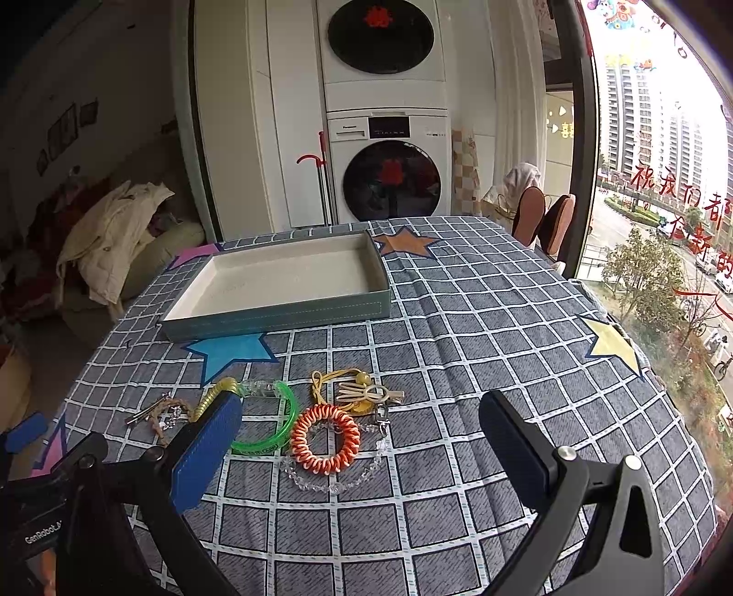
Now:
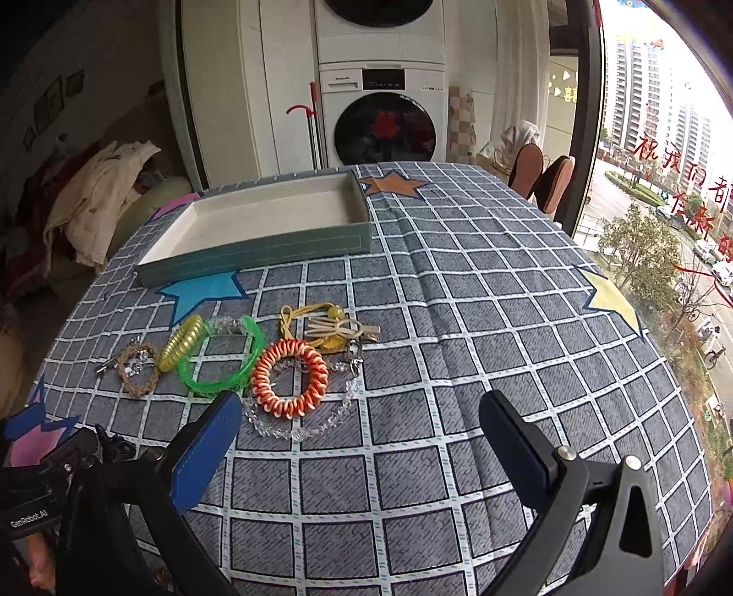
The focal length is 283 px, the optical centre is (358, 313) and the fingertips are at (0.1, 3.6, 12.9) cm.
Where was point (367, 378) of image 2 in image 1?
[394, 438]
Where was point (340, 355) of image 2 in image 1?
[369, 418]
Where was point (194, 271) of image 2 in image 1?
[221, 330]
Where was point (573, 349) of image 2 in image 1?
[576, 397]
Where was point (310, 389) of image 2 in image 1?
[345, 449]
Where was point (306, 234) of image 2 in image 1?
[329, 301]
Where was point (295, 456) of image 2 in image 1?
[333, 507]
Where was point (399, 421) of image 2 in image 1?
[424, 474]
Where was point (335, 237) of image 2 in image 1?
[357, 304]
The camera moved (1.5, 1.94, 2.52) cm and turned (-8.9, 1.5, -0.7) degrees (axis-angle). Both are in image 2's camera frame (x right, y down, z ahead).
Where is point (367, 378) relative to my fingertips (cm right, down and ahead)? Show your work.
Match in image 1: (394, 438)
Lens distortion: too large to triangulate
Estimated depth ≈ 18.9 cm
Right of the camera ≈ 0.6 cm
Down from the camera ≈ 4.5 cm
Offset = (right, down, depth) - fingertips = (0.6, 4.5, 18.9) - (0.1, 3.6, 12.9) = (0.5, 0.9, 6.0) cm
Between the fingers? no
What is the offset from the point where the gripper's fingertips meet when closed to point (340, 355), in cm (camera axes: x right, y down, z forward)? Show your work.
Match in image 1: (369, 418)
Lens distortion: small
Corrected for the turn = (369, 418) rotated by (8.9, -1.5, 0.7) degrees = (360, 370)
Disparity in x = 360 - 340 = 20 px
Pixels from centre = 360 - 358 = 2 px
Depth = (focal length · move right - pixels from centre · move ahead) / disparity = (283 · 1.5 - 2 · 2.52) / 20 = (424.5 - 5.04) / 20 = 419.46 / 20 = 21.0 cm
Right of the camera = (x - centre x) · depth / focal length = (340 - 358) · 21.0 / 283 = -1.3 cm
Down from the camera = (y - centre y) · depth / focal length = (355 - 313) · 21.0 / 283 = 3.1 cm
Offset = (right, down, depth) - fingertips = (-1.3, 3.1, 21.0) - (0.1, 3.6, 12.9) = (-1.4, -0.5, 8.1) cm
Between the fingers? no
